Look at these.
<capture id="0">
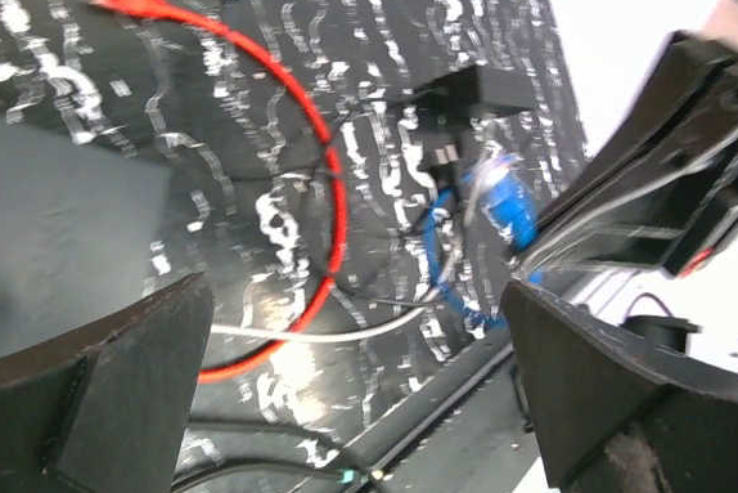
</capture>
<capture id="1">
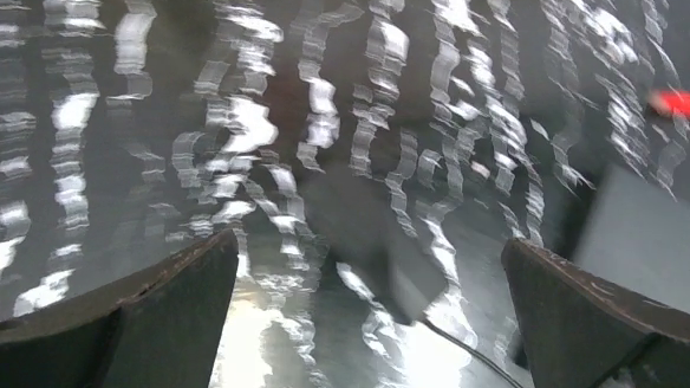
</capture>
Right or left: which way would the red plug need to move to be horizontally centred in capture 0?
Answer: Right
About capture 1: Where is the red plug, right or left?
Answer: Right
